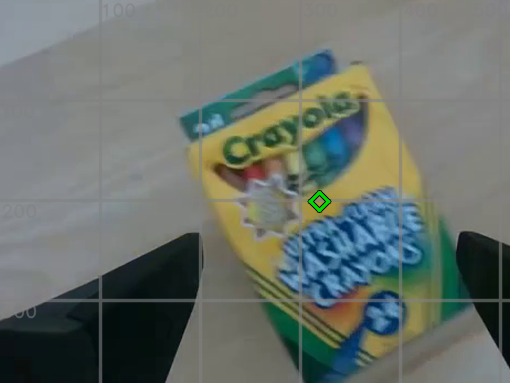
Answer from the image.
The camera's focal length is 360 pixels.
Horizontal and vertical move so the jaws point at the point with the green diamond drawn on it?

Left 0.3 cm and up 0.7 cm

